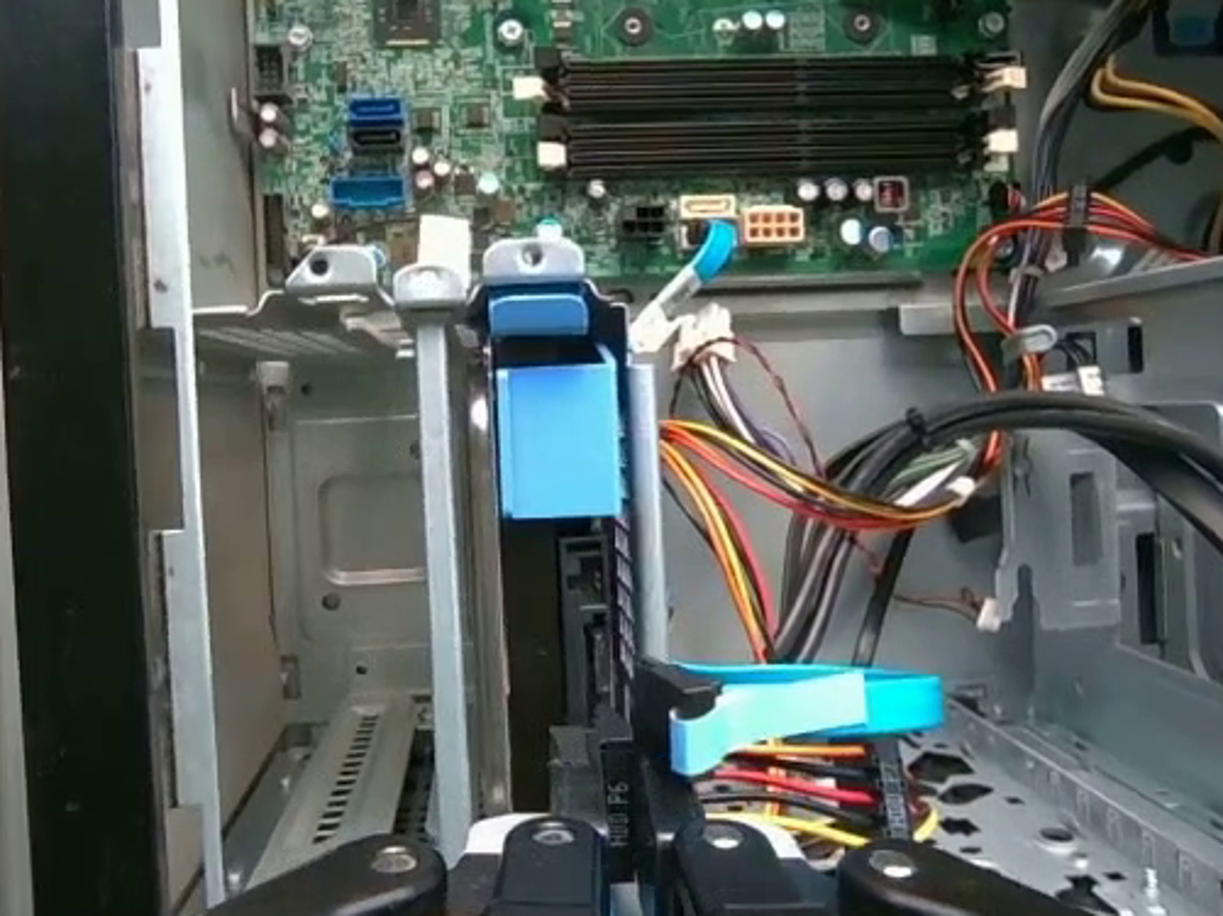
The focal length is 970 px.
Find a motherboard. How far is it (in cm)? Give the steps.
Position in the image: (587, 28)
Opposite edges: (252, 47), (1004, 47)
Apparent size = 1004 - 252 = 752 px
True size ≈ 24.5 cm
Depth = focal length · true size / apparent size = 970 · 24.5 / 752 = 31.6 cm
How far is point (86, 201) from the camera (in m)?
0.146
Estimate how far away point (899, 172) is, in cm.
31.6
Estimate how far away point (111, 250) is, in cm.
14.6
